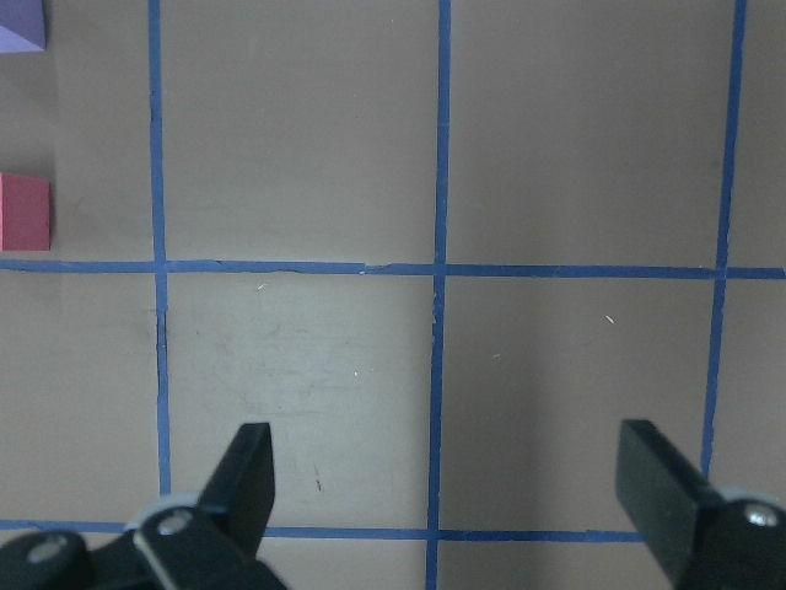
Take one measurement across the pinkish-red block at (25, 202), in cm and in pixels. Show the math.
Actual span ≈ 5.8 cm
Edges: (25, 177), (25, 250)
Span in the image = 250 - 177 = 73 px
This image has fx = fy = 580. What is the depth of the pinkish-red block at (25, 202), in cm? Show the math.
Depth = focal length · actual span / span in the image = 580 · 5.8 / 73 = 46.1 cm
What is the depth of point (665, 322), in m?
0.493
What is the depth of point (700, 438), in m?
0.504
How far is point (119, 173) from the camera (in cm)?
48.5
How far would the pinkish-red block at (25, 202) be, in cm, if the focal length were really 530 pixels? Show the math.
Depth = focal length · actual span / span in the image = 530 · 5.8 / 73 = 42.1 cm
